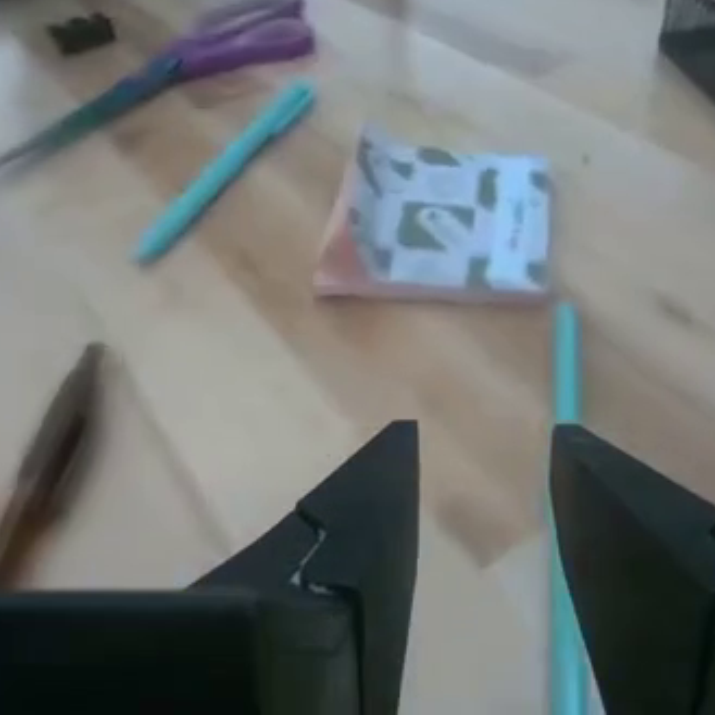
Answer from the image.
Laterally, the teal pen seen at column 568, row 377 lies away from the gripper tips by 0.03 m to the right.
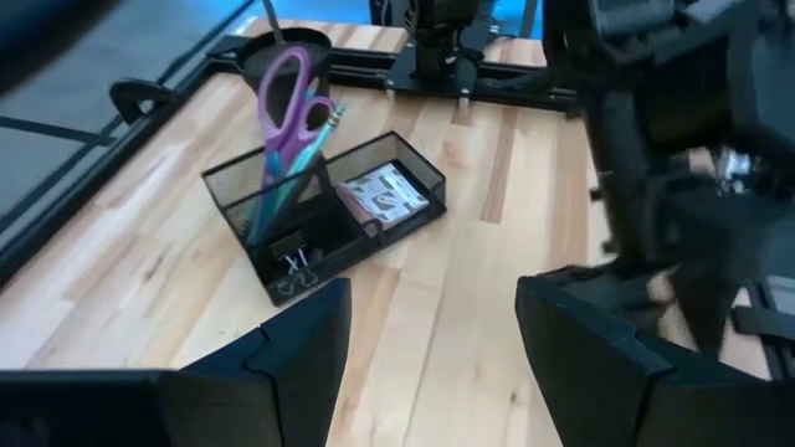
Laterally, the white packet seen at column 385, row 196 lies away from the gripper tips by 0.03 m to the left.
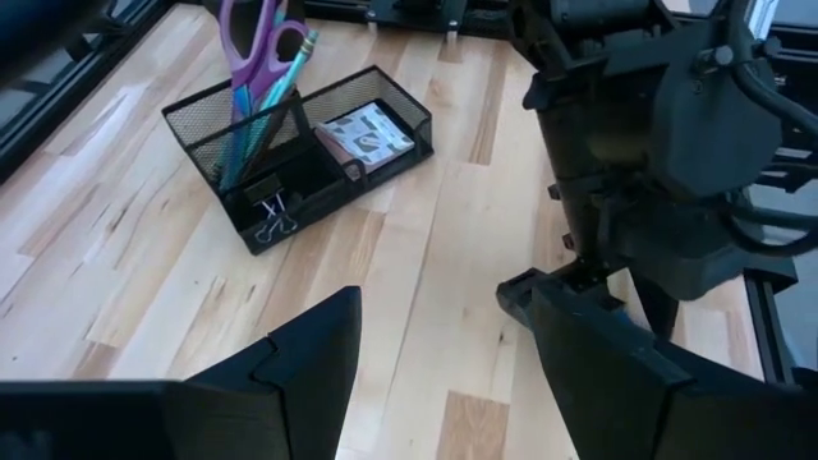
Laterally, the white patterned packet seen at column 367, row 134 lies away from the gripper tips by 0.06 m to the left.
